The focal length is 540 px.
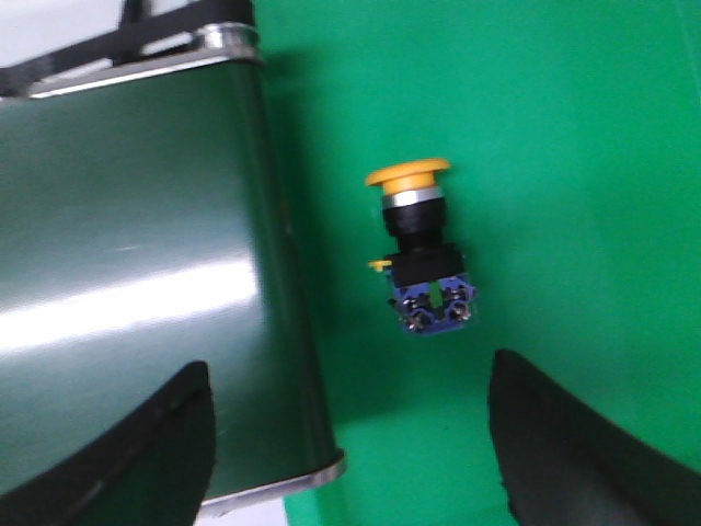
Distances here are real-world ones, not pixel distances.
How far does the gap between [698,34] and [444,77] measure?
0.137 meters

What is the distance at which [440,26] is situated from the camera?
0.278 m

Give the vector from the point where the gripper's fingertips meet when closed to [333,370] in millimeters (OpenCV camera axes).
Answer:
(-9, 26, 144)

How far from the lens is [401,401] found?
0.262 m

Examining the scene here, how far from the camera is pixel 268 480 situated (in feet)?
0.628

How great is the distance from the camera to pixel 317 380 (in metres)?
0.201

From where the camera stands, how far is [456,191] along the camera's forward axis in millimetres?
272

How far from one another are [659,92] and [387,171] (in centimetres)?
15.9

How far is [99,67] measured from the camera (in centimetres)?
20.9

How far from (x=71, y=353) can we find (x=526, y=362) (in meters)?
0.159

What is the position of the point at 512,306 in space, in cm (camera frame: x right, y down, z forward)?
(8.2, 2.8, 26.9)

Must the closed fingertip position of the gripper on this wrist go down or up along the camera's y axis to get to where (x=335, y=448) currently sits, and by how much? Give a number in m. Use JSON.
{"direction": "down", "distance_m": 0.042}

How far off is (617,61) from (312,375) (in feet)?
0.741

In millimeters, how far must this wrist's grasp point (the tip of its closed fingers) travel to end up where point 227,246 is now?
100

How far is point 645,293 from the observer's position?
0.274 metres

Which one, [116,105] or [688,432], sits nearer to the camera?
[116,105]

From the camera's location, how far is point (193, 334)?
0.195m

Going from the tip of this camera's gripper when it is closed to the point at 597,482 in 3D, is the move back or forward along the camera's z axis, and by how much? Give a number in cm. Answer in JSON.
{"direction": "back", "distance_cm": 4.6}

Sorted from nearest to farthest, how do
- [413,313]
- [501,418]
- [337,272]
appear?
[501,418] → [413,313] → [337,272]

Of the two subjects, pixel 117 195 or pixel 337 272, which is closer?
pixel 117 195

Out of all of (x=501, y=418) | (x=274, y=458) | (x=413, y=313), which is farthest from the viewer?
(x=413, y=313)

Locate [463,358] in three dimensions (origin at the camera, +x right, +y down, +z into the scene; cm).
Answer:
(5.8, 5.3, 26.6)

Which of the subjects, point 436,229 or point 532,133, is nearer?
point 436,229

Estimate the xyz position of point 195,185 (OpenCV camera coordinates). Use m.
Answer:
(-0.056, -0.024, 0.199)

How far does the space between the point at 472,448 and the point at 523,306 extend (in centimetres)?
7.4

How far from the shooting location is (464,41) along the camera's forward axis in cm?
27.8

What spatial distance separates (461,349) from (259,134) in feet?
0.469
